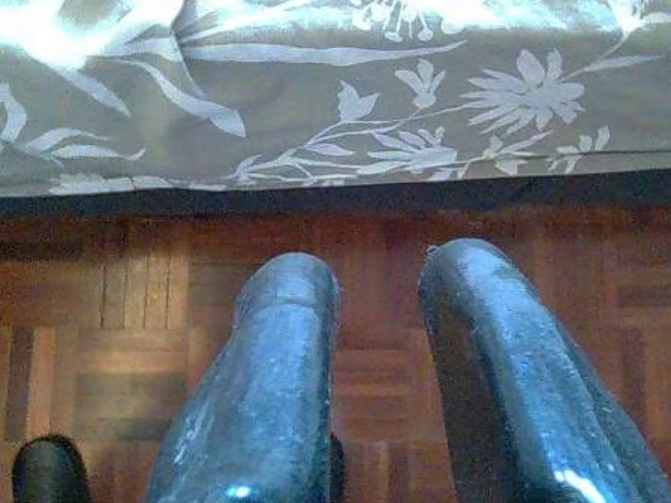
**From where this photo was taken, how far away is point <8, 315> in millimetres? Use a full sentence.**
In this image, the depth of point <8, 315> is roughly 729 millimeters.

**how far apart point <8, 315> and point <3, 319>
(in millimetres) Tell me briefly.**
Between point <8, 315> and point <3, 319>, the distance is 7 millimeters.

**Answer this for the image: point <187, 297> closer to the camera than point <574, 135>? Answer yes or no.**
no

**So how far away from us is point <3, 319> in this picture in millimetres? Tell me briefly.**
Looking through the camera, point <3, 319> is about 729 millimeters away.

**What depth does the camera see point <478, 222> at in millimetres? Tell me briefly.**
The camera sees point <478, 222> at a depth of 733 millimeters.

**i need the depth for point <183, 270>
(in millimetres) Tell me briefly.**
The camera is separated from point <183, 270> by 732 millimeters.

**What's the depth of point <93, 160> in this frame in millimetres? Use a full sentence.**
The distance between the camera and point <93, 160> comes out to 455 millimeters.

